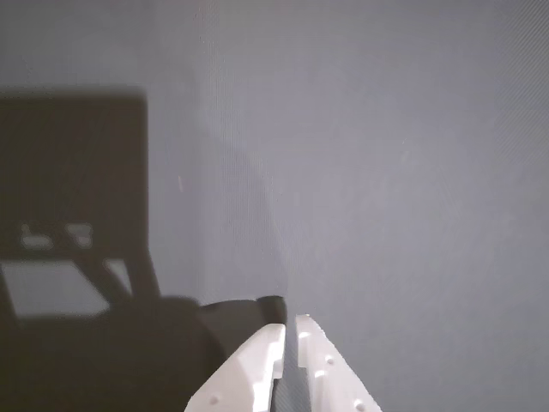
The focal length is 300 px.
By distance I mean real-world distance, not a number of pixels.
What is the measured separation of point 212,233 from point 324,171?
1.97 inches

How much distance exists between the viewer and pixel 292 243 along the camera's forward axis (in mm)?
117

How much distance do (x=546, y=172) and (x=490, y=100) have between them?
38 mm

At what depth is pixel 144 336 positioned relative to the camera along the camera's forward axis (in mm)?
116

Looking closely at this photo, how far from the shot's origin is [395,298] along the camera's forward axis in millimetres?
119

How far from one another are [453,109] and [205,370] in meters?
0.142

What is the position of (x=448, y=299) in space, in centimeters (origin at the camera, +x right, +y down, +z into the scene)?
(7.9, 3.0, 12.0)

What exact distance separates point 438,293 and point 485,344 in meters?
0.029

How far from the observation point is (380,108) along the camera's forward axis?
0.380 ft

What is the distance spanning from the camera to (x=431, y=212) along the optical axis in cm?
11.9

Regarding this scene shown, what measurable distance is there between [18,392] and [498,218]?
20.3 cm

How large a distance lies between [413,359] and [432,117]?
3.78 inches

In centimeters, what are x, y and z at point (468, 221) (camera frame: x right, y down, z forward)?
(8.7, -0.1, 11.9)

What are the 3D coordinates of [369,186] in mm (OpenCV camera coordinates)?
(47, -15, 117)

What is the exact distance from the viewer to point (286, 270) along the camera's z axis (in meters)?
0.117

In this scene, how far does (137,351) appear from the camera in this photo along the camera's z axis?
0.382 feet

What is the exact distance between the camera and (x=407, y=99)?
0.382 ft

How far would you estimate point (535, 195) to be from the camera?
0.120 m
